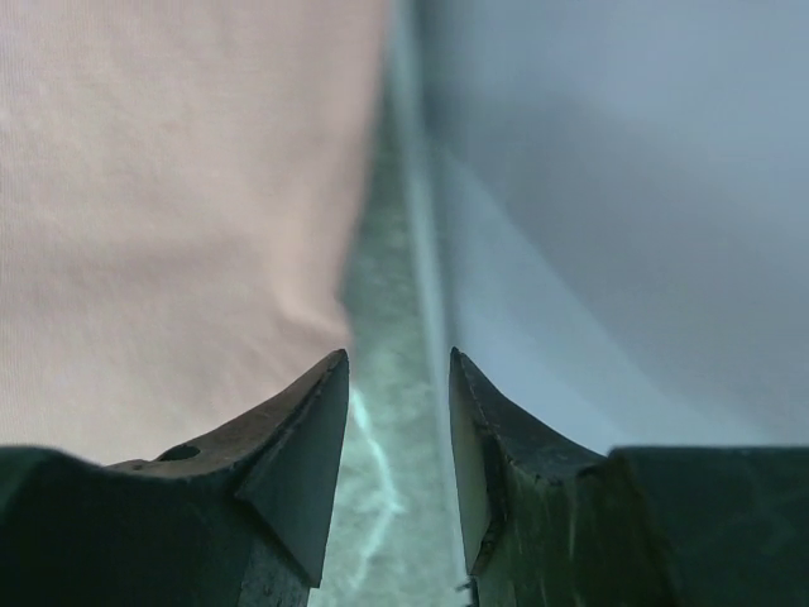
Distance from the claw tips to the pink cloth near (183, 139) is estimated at eleven centimetres.
